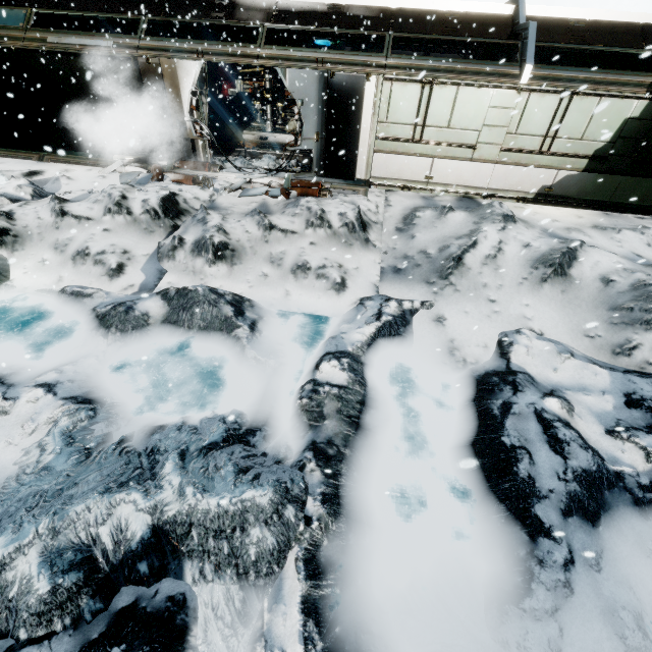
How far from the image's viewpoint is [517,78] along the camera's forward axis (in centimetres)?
871

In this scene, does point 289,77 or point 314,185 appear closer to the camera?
point 289,77

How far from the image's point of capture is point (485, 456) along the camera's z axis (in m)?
4.36

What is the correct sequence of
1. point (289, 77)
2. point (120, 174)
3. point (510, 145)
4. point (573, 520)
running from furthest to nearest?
point (120, 174) > point (510, 145) > point (289, 77) > point (573, 520)

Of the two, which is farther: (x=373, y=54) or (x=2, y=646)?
(x=373, y=54)

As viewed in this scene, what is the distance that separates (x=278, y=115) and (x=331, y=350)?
48.0 feet

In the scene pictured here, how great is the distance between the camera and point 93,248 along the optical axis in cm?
730

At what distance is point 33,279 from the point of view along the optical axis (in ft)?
23.1

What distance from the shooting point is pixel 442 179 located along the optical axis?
33.3 feet

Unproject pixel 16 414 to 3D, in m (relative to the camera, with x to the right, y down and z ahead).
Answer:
(-4.29, 1.22, 4.52)

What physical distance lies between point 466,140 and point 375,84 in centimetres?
301

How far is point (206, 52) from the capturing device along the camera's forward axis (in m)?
9.35

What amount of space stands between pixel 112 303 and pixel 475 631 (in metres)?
7.45

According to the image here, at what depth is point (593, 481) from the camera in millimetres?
4055

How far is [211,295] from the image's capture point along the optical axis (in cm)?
625

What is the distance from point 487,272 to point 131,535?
7.65 meters

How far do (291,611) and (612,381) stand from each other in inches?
237

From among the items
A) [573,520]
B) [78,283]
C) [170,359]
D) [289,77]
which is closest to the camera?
[573,520]

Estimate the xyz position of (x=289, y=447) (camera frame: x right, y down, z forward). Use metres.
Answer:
(-0.50, 1.68, 4.50)

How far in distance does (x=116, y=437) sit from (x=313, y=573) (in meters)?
3.11

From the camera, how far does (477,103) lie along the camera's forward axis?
8.85m

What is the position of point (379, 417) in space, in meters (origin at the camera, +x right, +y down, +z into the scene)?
(0.82, 1.40, 5.00)

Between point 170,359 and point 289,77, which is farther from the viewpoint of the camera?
point 289,77
